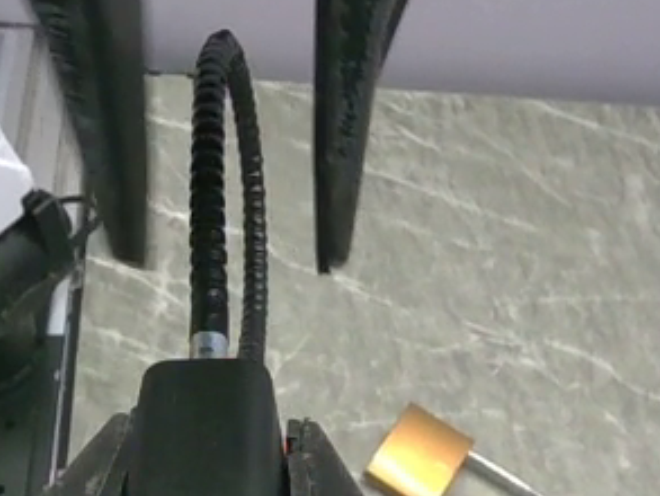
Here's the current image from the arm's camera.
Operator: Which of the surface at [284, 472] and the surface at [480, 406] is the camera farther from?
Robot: The surface at [480, 406]
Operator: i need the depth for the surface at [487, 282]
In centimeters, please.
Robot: Approx. 67.9 cm
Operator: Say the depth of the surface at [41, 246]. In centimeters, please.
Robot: Approx. 47.3 cm
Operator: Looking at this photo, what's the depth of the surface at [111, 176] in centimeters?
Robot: Approx. 13.9 cm
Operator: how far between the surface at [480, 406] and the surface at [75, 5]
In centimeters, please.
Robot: Approx. 52.5 cm
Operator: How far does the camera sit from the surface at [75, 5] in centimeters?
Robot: Approx. 12.5 cm
